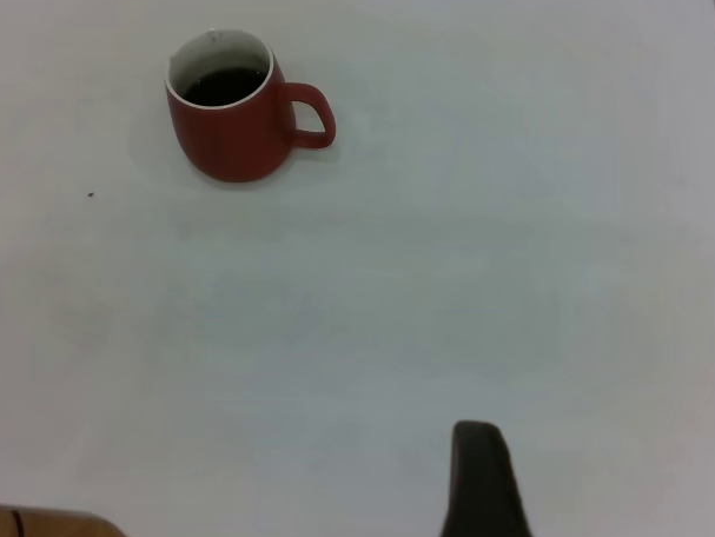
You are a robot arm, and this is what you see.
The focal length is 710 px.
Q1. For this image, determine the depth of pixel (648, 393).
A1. Approximately 49.0 centimetres

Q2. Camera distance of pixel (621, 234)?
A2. Approximately 55.3 centimetres

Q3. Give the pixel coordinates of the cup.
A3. (233, 134)

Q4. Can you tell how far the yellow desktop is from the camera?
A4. No yellow desktop in this image

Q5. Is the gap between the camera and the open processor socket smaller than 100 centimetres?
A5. Not in the image

